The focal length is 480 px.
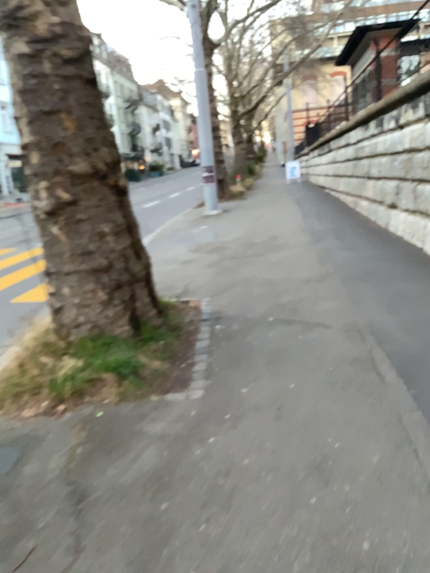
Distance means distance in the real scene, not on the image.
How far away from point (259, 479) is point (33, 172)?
273cm

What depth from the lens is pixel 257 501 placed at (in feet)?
7.10

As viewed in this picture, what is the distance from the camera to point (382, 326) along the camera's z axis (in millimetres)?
3998

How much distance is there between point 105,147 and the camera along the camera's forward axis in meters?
3.89

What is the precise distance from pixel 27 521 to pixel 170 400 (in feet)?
3.92

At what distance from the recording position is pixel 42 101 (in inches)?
140

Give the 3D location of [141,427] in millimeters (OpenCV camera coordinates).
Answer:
(-441, 891, 2916)

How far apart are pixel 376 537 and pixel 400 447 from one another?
622 millimetres

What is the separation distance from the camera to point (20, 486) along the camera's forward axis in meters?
2.49

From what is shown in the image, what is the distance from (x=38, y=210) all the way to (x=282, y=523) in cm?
288

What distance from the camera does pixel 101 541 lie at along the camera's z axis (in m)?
2.05

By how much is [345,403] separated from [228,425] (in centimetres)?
71

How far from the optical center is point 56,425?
303cm

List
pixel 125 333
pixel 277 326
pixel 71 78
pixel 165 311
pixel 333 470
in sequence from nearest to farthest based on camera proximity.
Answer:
1. pixel 333 470
2. pixel 71 78
3. pixel 125 333
4. pixel 277 326
5. pixel 165 311

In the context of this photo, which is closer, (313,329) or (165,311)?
(313,329)

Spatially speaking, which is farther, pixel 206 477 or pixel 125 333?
pixel 125 333

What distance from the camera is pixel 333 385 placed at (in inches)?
124

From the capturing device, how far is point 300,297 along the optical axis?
4934 millimetres

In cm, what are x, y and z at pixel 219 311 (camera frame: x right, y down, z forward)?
(5, 31, 485)

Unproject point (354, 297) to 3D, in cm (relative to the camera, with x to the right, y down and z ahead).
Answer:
(138, 17, 477)

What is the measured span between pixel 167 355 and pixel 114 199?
1374mm

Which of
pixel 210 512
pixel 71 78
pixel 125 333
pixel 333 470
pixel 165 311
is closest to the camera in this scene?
pixel 210 512

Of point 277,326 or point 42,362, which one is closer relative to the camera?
point 42,362
